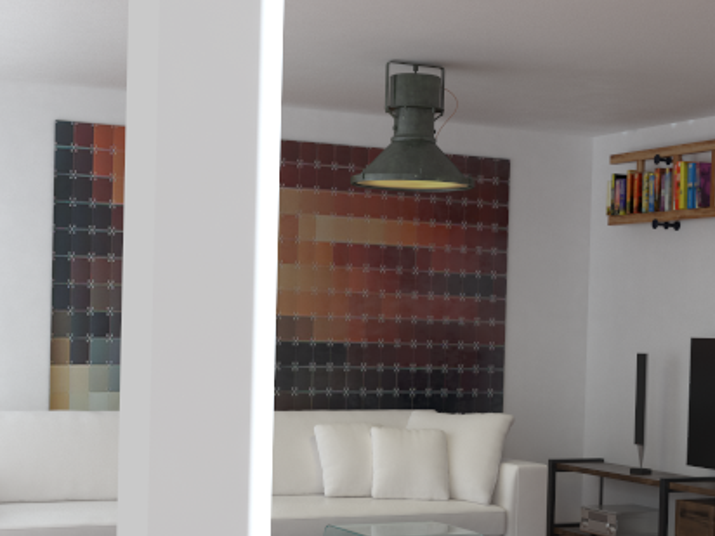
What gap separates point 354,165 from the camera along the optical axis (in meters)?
8.95

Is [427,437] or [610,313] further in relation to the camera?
[610,313]

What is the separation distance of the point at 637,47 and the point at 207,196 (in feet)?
18.3

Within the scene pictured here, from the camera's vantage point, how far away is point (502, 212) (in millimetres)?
9351

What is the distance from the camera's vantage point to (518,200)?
30.9 feet

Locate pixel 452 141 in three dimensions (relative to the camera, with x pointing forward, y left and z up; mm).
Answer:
(9233, -567, 752)

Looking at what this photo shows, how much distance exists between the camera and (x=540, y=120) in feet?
29.5

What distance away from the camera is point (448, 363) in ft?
30.1

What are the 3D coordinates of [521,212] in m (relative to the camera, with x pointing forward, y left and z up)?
(9.42, -1.01, 0.34)

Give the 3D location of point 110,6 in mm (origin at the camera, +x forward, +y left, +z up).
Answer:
(6132, 960, 1016)

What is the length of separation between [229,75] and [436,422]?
691 centimetres

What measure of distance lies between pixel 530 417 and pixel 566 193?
1.41 meters

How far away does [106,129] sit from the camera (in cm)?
834

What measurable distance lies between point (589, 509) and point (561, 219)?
6.06 feet

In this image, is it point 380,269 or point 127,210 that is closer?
point 127,210

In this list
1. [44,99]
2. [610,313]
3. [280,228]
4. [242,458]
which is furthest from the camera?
[610,313]

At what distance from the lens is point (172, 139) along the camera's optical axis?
1258 mm

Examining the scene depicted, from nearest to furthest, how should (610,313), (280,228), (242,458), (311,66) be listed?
(242,458) < (311,66) < (280,228) < (610,313)

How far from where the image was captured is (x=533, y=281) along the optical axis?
31.0 ft

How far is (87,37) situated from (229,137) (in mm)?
5718

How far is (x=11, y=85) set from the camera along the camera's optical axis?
8.14 meters

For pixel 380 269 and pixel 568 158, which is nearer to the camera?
pixel 380 269

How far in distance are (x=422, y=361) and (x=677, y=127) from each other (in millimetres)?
2011
